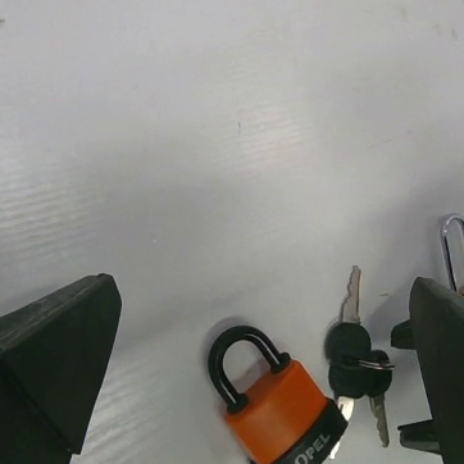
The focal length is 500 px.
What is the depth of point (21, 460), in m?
0.097
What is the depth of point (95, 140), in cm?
20.6
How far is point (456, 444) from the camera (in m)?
0.111
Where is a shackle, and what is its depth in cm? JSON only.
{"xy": [278, 359], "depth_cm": 23.5}
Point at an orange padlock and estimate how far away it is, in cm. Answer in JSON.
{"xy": [287, 426], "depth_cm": 22.1}
